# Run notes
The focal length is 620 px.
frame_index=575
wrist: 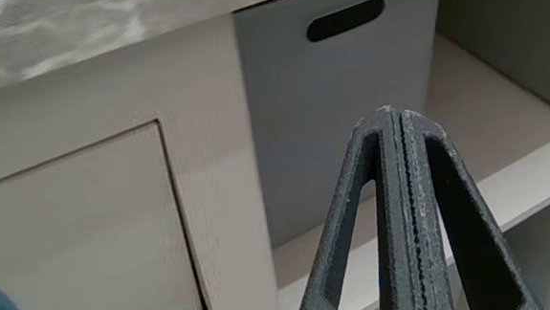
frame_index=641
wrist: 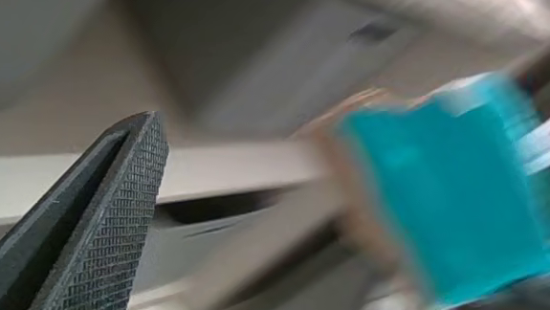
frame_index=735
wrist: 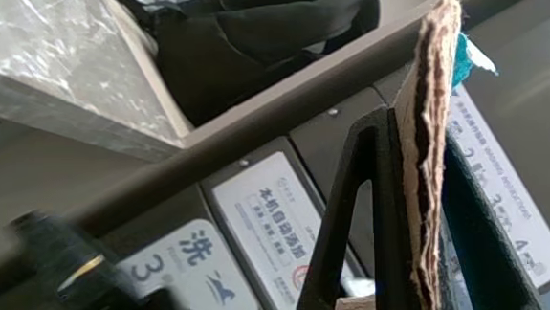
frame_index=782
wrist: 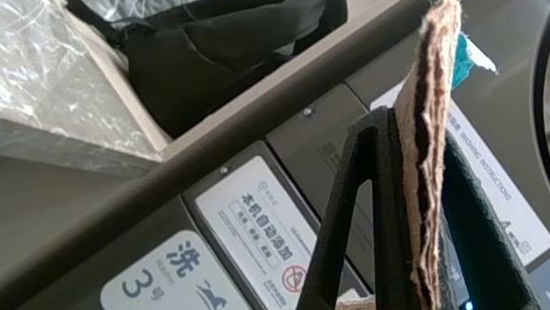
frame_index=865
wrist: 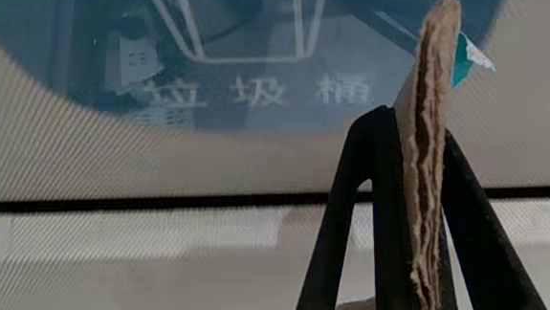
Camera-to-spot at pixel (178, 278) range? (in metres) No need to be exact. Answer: 0.24m
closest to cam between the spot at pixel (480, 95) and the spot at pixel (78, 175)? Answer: the spot at pixel (480, 95)
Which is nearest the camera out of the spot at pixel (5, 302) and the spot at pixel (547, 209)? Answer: the spot at pixel (547, 209)
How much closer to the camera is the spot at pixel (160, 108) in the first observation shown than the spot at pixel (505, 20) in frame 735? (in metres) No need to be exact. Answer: 0.39m
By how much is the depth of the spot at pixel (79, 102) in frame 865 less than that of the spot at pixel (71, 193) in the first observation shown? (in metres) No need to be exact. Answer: 0.19m
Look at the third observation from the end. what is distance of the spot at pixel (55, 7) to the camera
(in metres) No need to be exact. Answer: 0.64m
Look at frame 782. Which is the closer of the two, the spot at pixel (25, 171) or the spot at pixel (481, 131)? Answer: the spot at pixel (481, 131)
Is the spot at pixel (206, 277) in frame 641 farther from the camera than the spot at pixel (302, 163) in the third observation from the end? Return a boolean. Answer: true
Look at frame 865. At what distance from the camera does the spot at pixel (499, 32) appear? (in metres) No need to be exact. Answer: 0.14m
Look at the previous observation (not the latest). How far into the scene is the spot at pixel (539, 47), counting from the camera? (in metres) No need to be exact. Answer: 0.73m
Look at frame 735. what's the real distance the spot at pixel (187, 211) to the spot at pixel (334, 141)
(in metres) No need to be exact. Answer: 0.21m
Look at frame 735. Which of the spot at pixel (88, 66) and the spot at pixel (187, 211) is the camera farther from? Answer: the spot at pixel (187, 211)
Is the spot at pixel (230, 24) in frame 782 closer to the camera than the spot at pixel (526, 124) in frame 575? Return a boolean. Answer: false
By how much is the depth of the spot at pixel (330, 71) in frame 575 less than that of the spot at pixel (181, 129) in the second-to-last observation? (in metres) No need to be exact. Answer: 0.36m
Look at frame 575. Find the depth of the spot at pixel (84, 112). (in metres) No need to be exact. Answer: 0.33m
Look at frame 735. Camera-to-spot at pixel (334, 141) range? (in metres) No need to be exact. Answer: 0.77m
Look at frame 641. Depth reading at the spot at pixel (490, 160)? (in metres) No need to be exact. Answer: 0.16m
